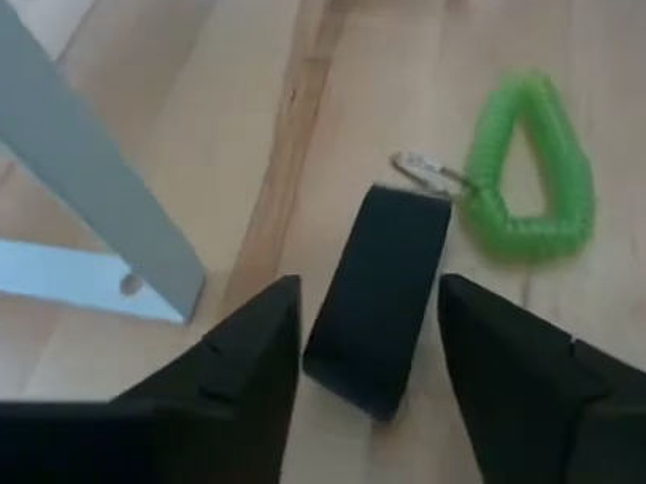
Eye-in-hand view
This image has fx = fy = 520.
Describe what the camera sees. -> Two black gripper fingers are on either side of a dark, block-shaped object on a light wooden surface. A metal ring connects the object to a bright green coiled loop. On the left is part of a pale blue-grey frame with a hole in it.
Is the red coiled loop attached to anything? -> The coiled loop is actually green, and it is joined by a small metal ring to a dark block-shaped object.
Quick check: width of the object seen at (383, 262)? -> About 2.1 centimeters, judging by the image.
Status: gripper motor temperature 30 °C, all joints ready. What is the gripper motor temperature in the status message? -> The gripper motor temperature is 30 °C.
